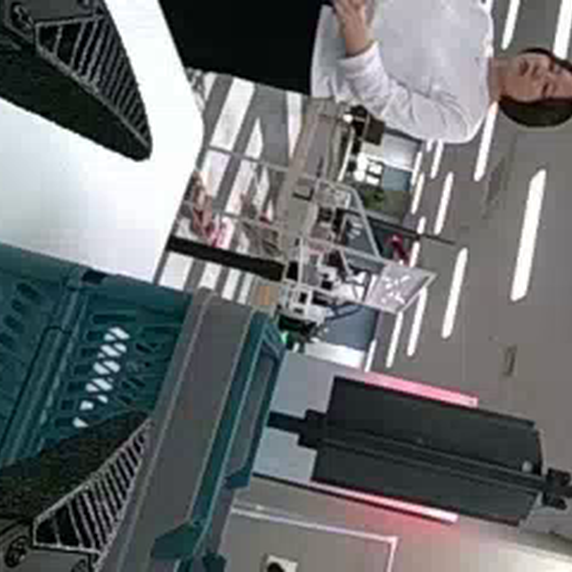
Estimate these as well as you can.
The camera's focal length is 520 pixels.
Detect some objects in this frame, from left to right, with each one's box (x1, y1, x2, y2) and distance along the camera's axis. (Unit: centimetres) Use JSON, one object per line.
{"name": "ceiling light", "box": [441, 248, 467, 338], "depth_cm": 673.3}
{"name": "ceiling light", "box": [510, 169, 546, 300], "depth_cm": 498.1}

